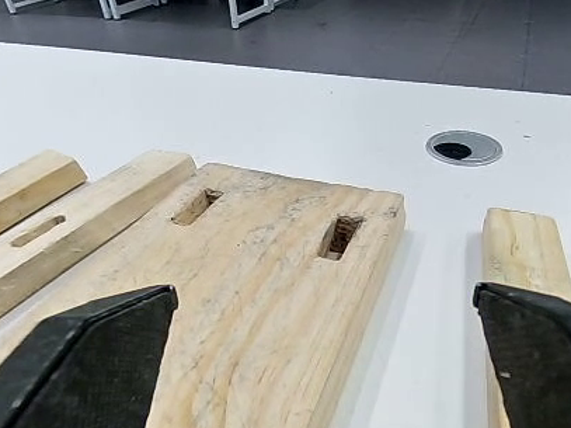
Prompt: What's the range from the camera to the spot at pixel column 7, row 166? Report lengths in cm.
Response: I'd estimate 37.6 centimeters.

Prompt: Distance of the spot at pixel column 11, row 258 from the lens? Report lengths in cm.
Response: Around 23.5 centimeters.

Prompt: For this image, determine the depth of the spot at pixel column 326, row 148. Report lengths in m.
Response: The depth is 0.357 meters.

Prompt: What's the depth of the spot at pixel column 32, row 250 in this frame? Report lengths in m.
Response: That's 0.240 meters.

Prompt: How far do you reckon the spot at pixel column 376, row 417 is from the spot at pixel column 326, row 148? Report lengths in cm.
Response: Just about 23.7 centimeters.

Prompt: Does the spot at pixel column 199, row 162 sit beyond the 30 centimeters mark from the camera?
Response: Yes

